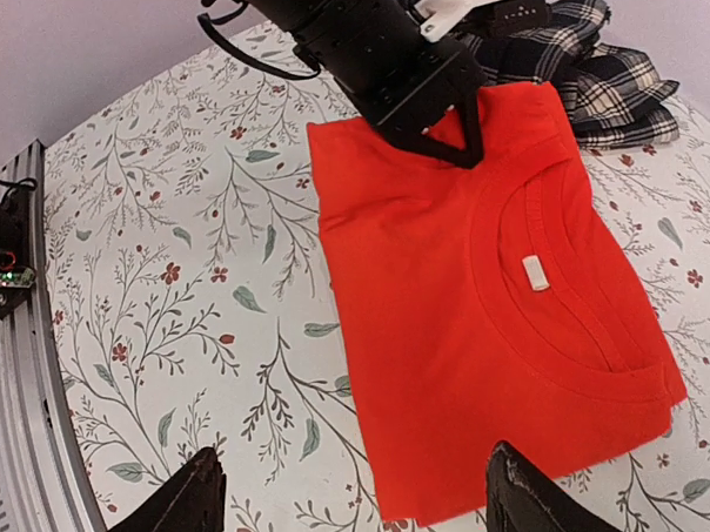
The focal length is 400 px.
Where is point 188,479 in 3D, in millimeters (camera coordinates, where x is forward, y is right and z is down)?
(74, -36, 47)

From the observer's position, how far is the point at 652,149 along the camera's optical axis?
308 millimetres

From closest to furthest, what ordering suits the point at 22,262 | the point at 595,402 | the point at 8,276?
the point at 595,402 < the point at 8,276 < the point at 22,262

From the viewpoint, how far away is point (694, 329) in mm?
222

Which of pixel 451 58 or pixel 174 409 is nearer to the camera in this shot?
pixel 451 58

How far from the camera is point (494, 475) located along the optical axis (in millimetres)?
87

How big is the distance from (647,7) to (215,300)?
57.8cm

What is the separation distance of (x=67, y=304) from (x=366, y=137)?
11.84 inches

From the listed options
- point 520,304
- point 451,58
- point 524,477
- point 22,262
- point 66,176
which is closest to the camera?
point 524,477

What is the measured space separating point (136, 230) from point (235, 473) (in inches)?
9.27

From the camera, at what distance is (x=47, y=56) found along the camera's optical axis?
1.276 feet

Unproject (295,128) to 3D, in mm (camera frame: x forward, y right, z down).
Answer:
(370, -57, -133)

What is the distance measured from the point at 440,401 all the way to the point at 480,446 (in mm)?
36

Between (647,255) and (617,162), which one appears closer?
(647,255)

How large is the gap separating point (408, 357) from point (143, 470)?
19.7cm

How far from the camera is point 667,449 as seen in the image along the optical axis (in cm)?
18.8

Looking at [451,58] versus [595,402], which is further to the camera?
[595,402]

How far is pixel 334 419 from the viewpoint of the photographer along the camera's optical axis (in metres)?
0.234

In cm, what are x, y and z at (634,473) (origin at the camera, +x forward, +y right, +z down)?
(18.6, 17.5, 13.1)

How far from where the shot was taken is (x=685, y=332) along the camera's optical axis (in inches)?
8.75

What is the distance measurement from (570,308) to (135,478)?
12.34 inches

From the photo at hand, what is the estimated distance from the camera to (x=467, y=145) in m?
0.256

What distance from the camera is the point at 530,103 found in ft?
0.848
